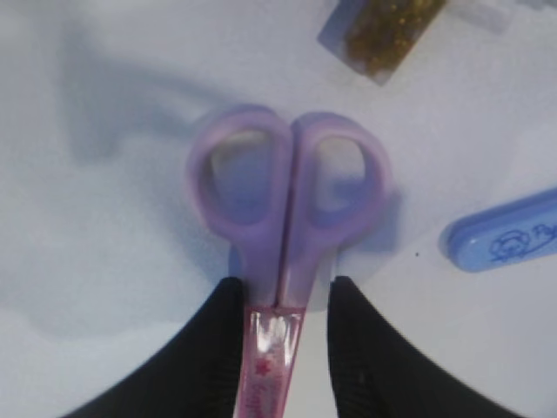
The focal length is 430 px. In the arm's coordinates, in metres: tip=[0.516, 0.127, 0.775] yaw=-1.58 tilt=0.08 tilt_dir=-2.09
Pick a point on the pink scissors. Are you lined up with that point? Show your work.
Pink scissors: at (283, 235)
Where the gripper would land: (286, 306)
Error right in the picture ~ -0.001 m
Error up in the picture ~ 0.023 m
Picture right, in the arm's axes = (cos(yaw), sin(yaw)) = (cos(-1.58), sin(-1.58)) = (-0.009, -1.000)
Picture up, in the arm's axes = (-sin(yaw), cos(yaw)) = (1.000, -0.009)
Move = error right * picture right + error up * picture up = -0.001 * (-0.009, -1.000) + 0.023 * (1.000, -0.009) = (0.023, 0.001) m
Goal = tip + move = (0.516, 0.127) + (0.023, 0.001) = (0.539, 0.128) m
Distance to move = sqrt(0.023**2 + 0.001**2) = 0.023 m
Lined up (within 0.02 m)? 0.023 >= 0.02, so no
